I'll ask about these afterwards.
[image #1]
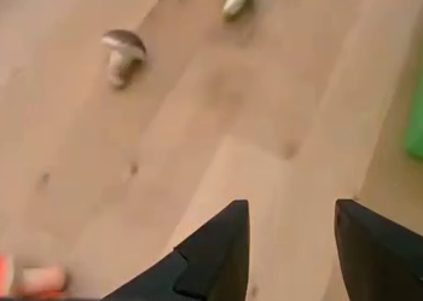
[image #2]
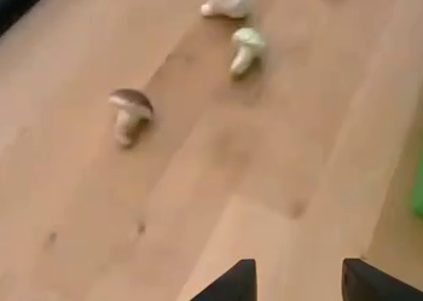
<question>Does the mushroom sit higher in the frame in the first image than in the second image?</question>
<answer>yes</answer>
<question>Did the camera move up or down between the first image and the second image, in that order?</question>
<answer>up</answer>
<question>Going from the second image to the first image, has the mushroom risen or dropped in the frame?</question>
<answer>risen</answer>
